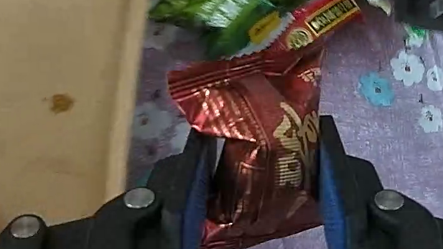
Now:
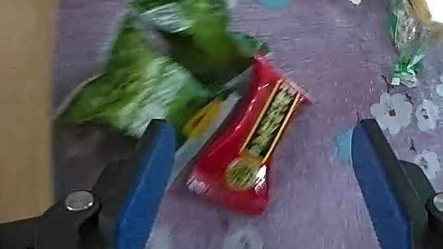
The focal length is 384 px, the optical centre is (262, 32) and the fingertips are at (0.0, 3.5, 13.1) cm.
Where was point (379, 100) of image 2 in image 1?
[398, 56]
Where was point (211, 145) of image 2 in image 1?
[269, 53]
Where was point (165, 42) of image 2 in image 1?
out of view
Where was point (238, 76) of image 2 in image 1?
[293, 5]
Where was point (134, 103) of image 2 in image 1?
[215, 1]
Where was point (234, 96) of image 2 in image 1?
[289, 16]
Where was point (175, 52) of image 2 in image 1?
out of view
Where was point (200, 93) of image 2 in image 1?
[265, 2]
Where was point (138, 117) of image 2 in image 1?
[219, 10]
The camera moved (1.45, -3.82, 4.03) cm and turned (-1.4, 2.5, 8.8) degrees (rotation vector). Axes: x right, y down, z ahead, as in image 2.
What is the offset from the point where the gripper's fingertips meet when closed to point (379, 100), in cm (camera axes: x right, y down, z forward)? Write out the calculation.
Same point in image 1: (398, 56)
Lens distortion: small
Without the rotation = (398, 56) rotated by (1.4, -2.5, -8.8) degrees = (381, 27)
Parallax in y = 27 - 100 = -73 px
Pixels from centre = 27 - 32 = -5 px
Depth = (focal length * move down - pixels from centre * move ahead) / parallax = (384 * (-3.82) - (-5) * 4.03) / (-73) = (-1466.88 - (-20.15)) / (-73) = -1446.73 / (-73) = 19.8 cm
Right of the camera ~ 6.4 cm
Down from the camera ~ 3.7 cm
Offset = (right, down, depth) - fingertips = (6.4, 3.7, 19.8) - (0.0, 3.5, 13.1) = (6.4, 0.2, 6.7) cm
If I closed now, would that point be between the fingertips? no
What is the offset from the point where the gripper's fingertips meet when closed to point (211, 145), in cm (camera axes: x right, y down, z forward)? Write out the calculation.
Same point in image 1: (269, 53)
Lens distortion: small
Without the rotation = (269, 53) rotated by (1.4, -2.5, -8.8) degrees = (255, 44)
Parallax in y = 44 - 145 = -101 px
Pixels from centre = 44 - 32 = 12 px
Depth = (focal length * move down - pixels from centre * move ahead) / parallax = (384 * (-3.82) - 12 * 4.03) / (-101) = (-1466.88 - 48.36) / (-101) = -1515.24 / (-101) = 15.0 cm
Right of the camera ~ -2.0 cm
Down from the camera ~ 4.6 cm
Offset = (right, down, depth) - fingertips = (-2.0, 4.6, 15.0) - (0.0, 3.5, 13.1) = (-2.0, 1.1, 1.9) cm
If I closed now, would that point be between the fingertips? no
